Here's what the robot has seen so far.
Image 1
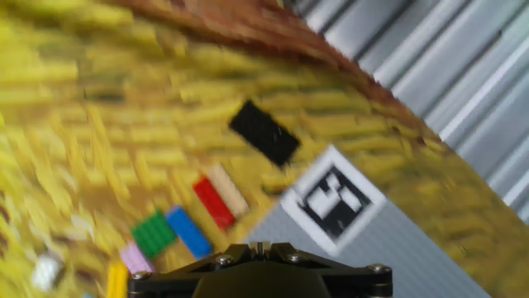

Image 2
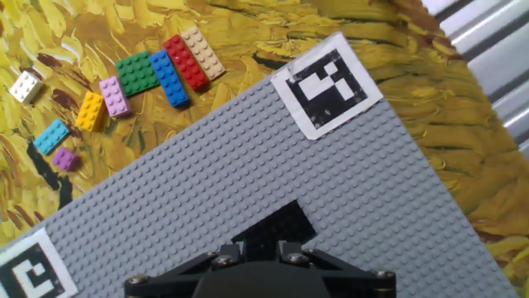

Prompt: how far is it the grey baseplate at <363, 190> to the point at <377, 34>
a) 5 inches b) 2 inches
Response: a)

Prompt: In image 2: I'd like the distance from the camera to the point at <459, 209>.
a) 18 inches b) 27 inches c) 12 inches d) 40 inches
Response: c)

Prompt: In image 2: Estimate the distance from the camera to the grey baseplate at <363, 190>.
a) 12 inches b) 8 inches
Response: a)

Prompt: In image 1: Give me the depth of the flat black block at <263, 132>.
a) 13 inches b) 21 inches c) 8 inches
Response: a)

